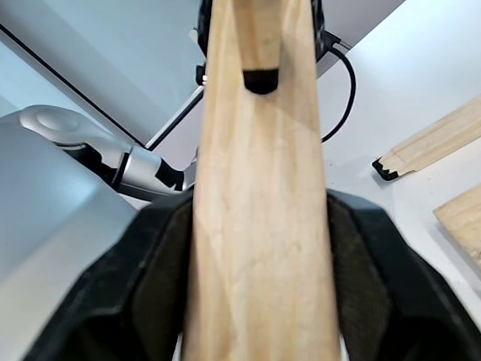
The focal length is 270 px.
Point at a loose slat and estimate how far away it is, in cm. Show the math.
Location: (450, 135)
Edges: (453, 112), (472, 142)
Size in pixels = √((472 - 453)² + (142 - 112)²) = 36 px
Actual size ≈ 3.5 cm
Distance from the camera = focal length · actual size / size in pixels = 270 · 3.5 / 36 = 26.2 cm
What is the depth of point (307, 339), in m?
0.067
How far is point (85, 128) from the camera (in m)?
0.317
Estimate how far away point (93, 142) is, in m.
0.322
